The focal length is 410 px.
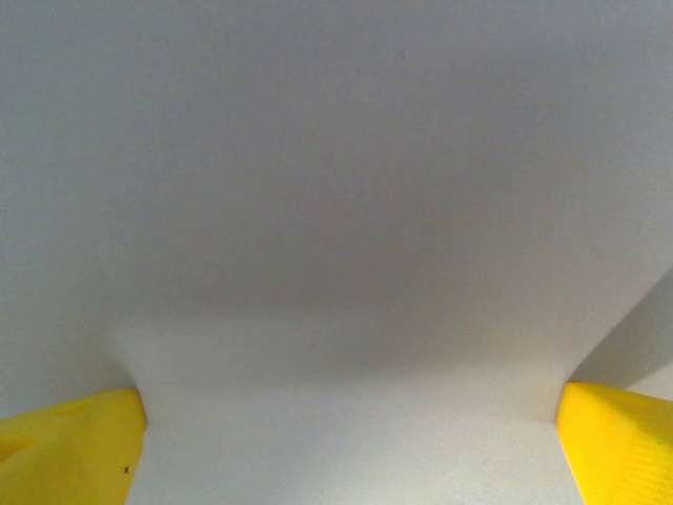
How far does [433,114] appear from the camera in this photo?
0.221ft

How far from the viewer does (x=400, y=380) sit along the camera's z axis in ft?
0.294

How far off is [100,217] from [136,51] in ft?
0.098

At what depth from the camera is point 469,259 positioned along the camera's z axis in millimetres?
78

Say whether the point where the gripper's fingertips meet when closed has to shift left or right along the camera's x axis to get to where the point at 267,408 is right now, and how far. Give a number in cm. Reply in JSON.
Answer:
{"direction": "left", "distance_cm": 1.8}

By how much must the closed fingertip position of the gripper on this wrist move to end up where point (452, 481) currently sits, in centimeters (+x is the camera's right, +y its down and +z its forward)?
(2.7, 2.2, 1.0)

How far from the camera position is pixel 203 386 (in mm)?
91

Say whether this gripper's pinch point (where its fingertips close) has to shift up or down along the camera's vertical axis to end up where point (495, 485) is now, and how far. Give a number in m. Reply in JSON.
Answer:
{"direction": "down", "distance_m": 0.024}

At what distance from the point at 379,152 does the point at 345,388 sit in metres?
0.052

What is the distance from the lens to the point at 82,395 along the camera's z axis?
0.092 metres

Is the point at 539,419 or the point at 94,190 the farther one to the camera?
the point at 539,419

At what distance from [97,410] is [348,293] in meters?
0.053

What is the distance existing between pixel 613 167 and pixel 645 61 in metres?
0.017

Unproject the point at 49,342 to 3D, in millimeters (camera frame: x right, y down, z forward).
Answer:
(-62, 19, 87)

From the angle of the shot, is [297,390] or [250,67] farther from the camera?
[297,390]

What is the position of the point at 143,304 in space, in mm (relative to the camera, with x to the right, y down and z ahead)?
(-40, 10, 83)

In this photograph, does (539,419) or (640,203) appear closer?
(640,203)

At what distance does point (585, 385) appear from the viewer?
8.6cm

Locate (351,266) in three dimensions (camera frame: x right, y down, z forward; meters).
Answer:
(0.002, 0.003, 0.079)

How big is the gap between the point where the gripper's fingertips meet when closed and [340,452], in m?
0.014

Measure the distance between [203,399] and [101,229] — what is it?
4.3cm

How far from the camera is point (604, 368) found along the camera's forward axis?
0.088 m

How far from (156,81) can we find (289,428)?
0.252 ft

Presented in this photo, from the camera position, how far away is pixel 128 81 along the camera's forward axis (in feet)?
0.216

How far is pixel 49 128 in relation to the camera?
69 mm
